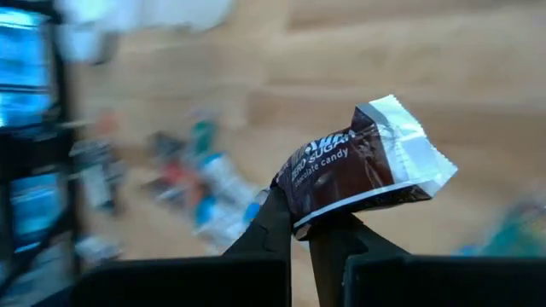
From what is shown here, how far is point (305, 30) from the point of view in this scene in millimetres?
249

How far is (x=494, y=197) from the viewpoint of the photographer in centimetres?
18.4

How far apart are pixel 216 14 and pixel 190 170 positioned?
0.19 metres

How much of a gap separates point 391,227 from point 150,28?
0.40 m

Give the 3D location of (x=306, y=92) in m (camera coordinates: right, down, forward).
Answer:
(0.026, -0.057, 0.257)

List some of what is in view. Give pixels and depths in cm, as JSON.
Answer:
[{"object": "dark brown candy bar", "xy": [358, 169], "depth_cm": 7.6}]

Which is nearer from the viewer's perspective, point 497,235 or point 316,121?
point 497,235

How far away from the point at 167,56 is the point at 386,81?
29.2cm

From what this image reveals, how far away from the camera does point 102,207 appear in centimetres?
56.3

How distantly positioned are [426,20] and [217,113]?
229 mm

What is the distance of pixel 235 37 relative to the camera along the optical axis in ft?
0.98

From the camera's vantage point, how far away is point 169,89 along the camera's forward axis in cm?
37.9

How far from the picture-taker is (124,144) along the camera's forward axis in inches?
18.72

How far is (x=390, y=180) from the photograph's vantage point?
71mm

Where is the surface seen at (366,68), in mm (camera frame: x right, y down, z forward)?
(71, -69, 222)

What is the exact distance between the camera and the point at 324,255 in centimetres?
7.3

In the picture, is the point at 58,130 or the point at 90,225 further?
the point at 90,225

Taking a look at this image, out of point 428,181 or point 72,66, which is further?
point 72,66
